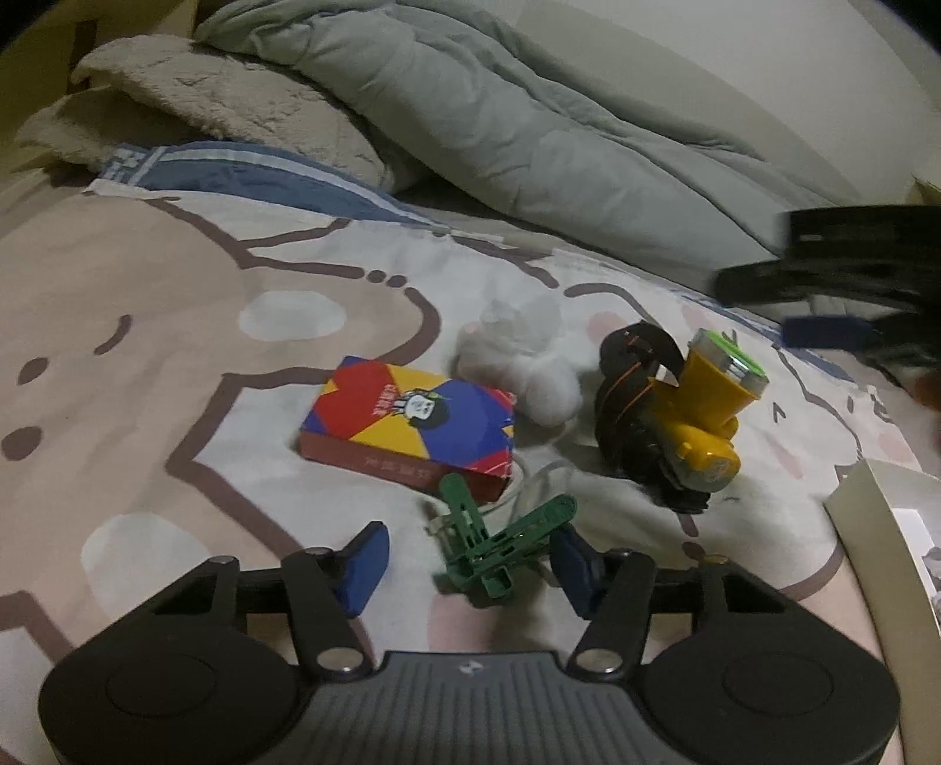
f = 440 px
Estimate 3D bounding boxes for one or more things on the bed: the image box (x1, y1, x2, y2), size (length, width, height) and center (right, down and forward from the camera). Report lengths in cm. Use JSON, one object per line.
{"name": "colorful card box", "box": [299, 356, 513, 503], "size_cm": [8.8, 5.9, 1.6], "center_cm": [-2.6, 1.8, 19.6]}

